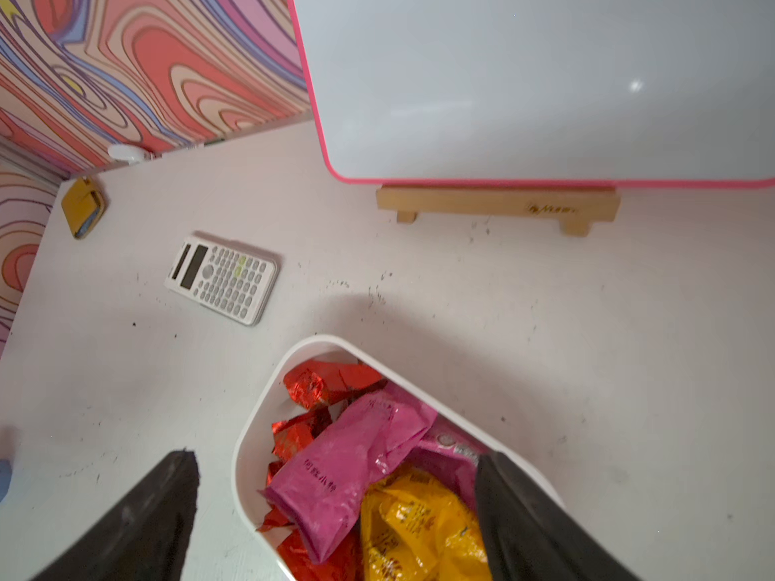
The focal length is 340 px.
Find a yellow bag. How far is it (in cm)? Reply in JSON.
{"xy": [420, 527], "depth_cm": 21.5}
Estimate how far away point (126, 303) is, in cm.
50.9
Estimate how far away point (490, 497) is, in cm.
8.7
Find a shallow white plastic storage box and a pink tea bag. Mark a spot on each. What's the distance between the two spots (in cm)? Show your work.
Shallow white plastic storage box: at (277, 411), depth ~ 32.7 cm
Pink tea bag: at (317, 488), depth ~ 22.0 cm
Difference across the image ~ 4.9 cm
Depth difference = 32.7 - 22.0 = 10.7 cm
Distance = sqrt(difference across the image**2 + depth difference**2) = sqrt(4.9**2 + 10.7**2) = 11.8 cm
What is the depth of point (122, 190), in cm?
61.4
